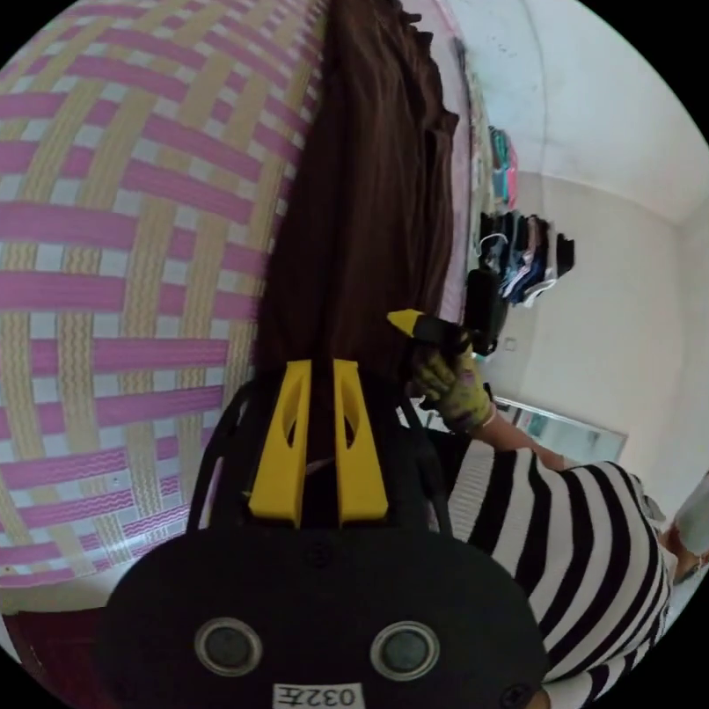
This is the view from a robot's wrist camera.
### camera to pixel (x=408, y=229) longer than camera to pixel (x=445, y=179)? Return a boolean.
false

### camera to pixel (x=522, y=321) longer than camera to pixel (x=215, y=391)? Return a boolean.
true

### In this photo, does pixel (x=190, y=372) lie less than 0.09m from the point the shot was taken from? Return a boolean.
false

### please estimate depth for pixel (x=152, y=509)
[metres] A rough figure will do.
Maybe 0.10m.

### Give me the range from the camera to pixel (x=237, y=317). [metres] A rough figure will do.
Roughly 0.13m.

